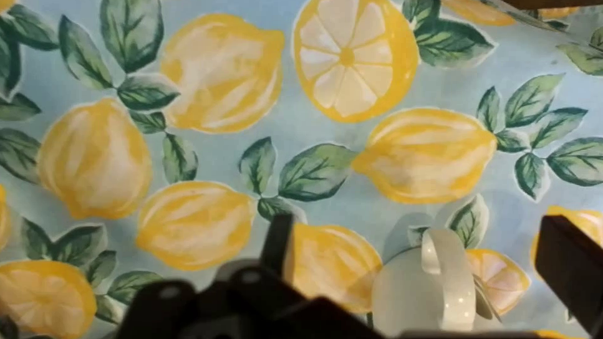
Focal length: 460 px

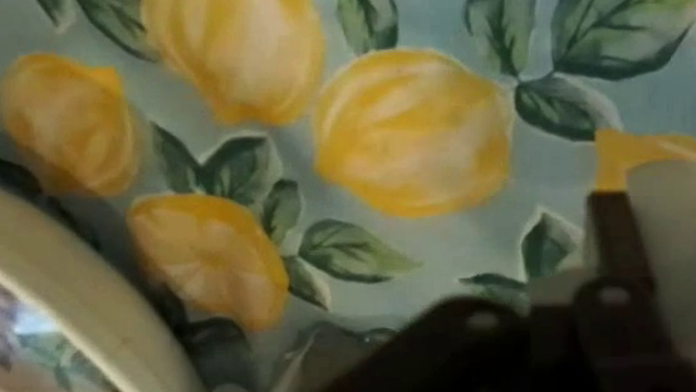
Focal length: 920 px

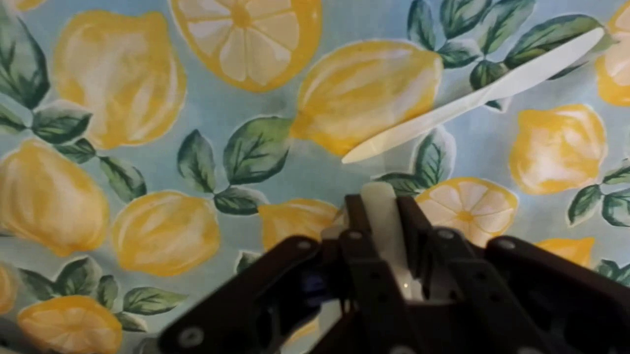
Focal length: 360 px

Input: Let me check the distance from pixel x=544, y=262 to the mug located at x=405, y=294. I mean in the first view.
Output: ~149mm
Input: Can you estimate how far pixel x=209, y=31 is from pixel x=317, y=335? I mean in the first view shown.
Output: ~220mm
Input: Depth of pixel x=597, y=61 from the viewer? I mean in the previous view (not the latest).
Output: Maybe 276mm.
